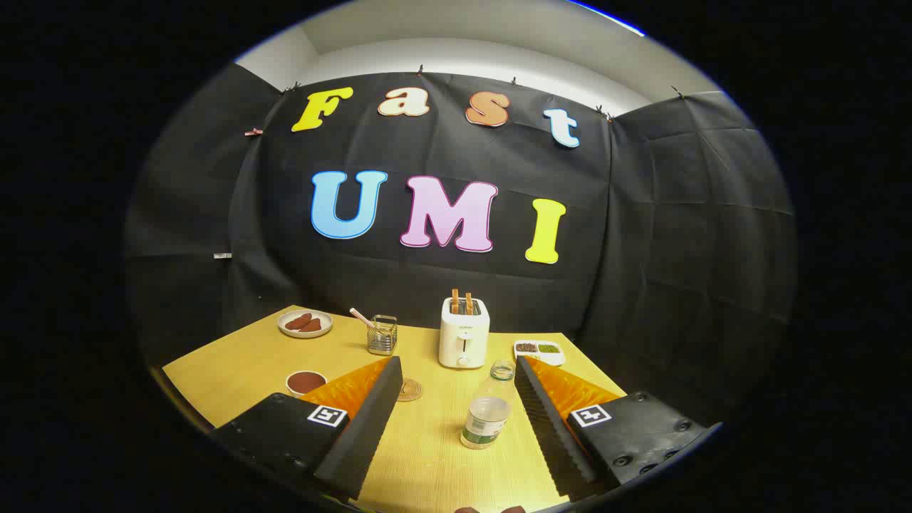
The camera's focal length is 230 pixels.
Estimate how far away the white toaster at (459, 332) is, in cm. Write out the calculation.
Actual size ≈ 11.4 cm
Edge pixels: (439, 331), (487, 334)
Size in pixels = sqrt((487 - 439)^2 + (334 - 331)^2) = 48 px
Distance from the camera = focal length * actual size / size in pixels = 230 * 11.4 / 48 = 54.6 cm
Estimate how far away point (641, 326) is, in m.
0.757
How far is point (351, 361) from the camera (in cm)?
51.1
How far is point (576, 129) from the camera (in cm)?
88.5
